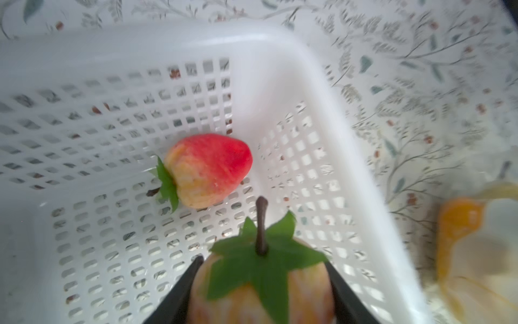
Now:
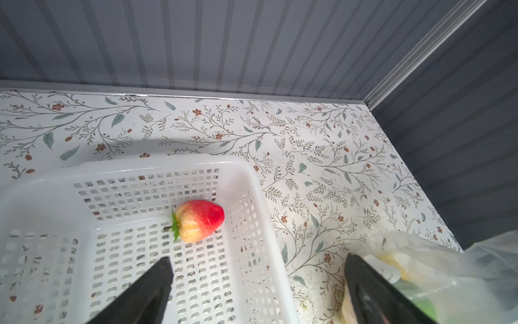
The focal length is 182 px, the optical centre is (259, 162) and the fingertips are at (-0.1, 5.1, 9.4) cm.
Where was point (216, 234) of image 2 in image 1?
[243, 186]
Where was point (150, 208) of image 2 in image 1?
[121, 158]
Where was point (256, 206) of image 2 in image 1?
[320, 119]
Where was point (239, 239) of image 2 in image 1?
[281, 188]
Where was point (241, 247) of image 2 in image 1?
[285, 198]
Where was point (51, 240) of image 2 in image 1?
out of view
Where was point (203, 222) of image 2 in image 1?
[217, 174]
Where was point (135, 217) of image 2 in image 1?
[102, 176]
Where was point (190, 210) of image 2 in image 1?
[188, 155]
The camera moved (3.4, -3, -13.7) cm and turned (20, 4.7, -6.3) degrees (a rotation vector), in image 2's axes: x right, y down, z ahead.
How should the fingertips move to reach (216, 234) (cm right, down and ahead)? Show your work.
In image 1: (243, 186)
Lens distortion: small, but non-square pixels can throw off triangulation
Estimated depth: about 30.7 cm
Right of the camera: about -7.2 cm
Down from the camera: about 11.5 cm
From the fingertips = (right, down, depth) - fingertips = (-7.2, 11.5, 30.7) - (-0.1, 5.1, 9.4) = (-7.1, 6.4, 21.3) cm
Between the fingers? no
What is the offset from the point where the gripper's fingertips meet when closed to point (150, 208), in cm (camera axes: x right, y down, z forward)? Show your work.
In image 1: (121, 158)
Lens distortion: small
Corrected for the turn = (121, 158) rotated by (-20, -4.7, 6.3) degrees = (87, 207)
Disparity in x = 87 - 150 = -63 px
Pixels from centre = 87 - 259 = -172 px
Depth = (focal length * move right - pixels from centre * move ahead) / disparity = (182 * 3.4 - (-172) * (-13.7)) / (-63) = (618.8 - 2356.4) / (-63) = -1737.6 / (-63) = 27.6 cm
Right of the camera: about -16.6 cm
Down from the camera: about 6.5 cm
From the fingertips = (right, down, depth) - fingertips = (-16.6, 6.5, 27.6) - (-0.1, 5.1, 9.4) = (-16.5, 1.4, 18.2) cm
Between the fingers? no
